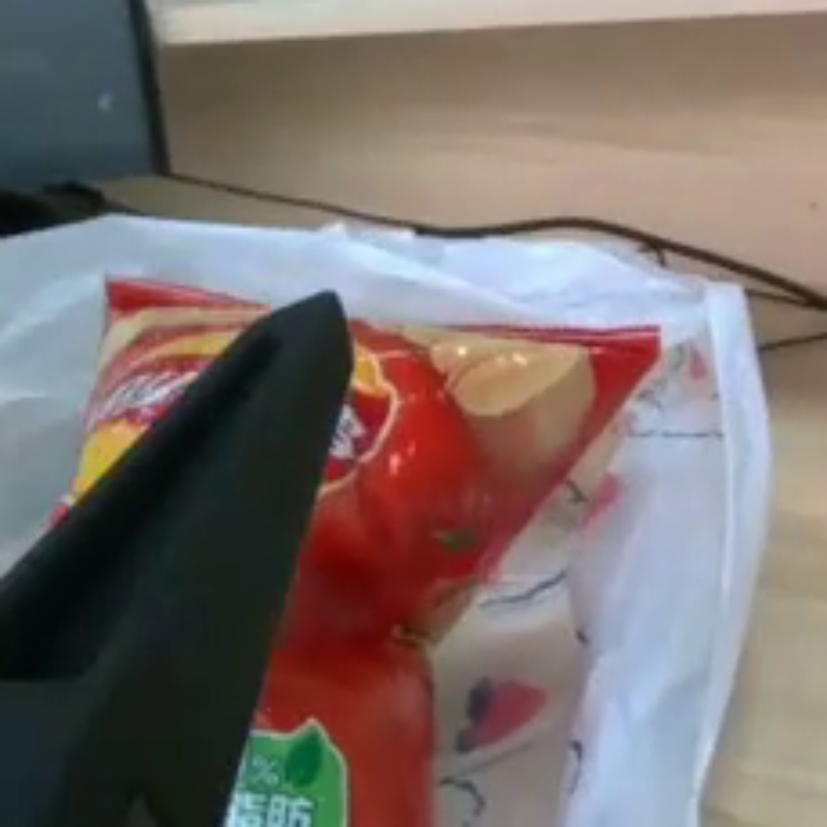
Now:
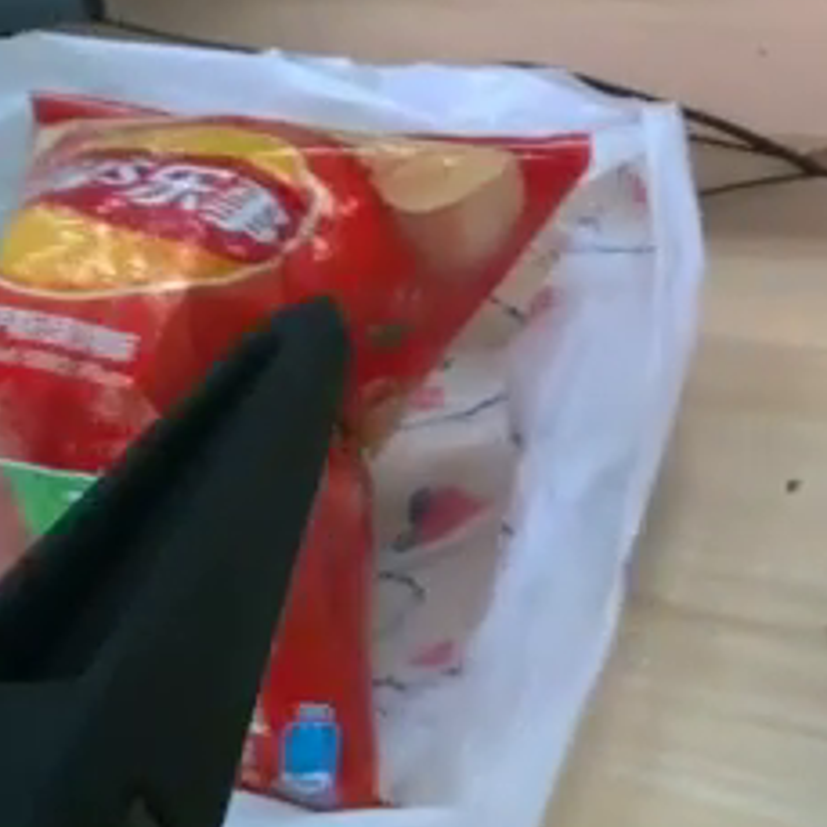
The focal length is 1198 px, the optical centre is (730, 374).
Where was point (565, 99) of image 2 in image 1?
[626, 273]
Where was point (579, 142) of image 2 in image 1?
[647, 334]
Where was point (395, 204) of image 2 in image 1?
[468, 408]
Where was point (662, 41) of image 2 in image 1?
[717, 195]
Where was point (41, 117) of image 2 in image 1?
[115, 303]
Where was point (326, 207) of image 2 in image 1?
[402, 416]
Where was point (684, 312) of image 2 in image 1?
[753, 508]
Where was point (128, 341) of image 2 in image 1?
hidden
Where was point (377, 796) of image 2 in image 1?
out of view
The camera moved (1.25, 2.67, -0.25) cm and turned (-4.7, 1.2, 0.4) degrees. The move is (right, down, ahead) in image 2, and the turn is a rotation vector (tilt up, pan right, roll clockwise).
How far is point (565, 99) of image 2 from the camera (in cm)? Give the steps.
Same point in image 1: (626, 273)
Lens distortion: small
Corrected for the turn = (626, 273) rotated by (4.7, -1.2, -0.4) degrees = (598, 174)
Parallax in y = 174 - 99 = 75 px
Pixels from centre = 174 - 374 = -200 px
Depth = (focal length * move down - pixels from centre * move ahead) / parallax = (1198 * 2.67 - (-200) * (-0.25)) / 75 = (3198.66 - 50) / 75 = 3148.66 / 75 = 42.0 cm
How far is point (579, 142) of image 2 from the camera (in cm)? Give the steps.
Same point in image 1: (647, 334)
Lens distortion: small
Corrected for the turn = (647, 334) rotated by (4.7, -1.2, -0.4) degrees = (621, 236)
Parallax in y = 236 - 142 = 94 px
Pixels from centre = 236 - 374 = -138 px
Depth = (focal length * move down - pixels from centre * move ahead) / parallax = (1198 * 2.67 - (-138) * (-0.25)) / 94 = (3198.66 - 34.5) / 94 = 3164.16 / 94 = 33.7 cm
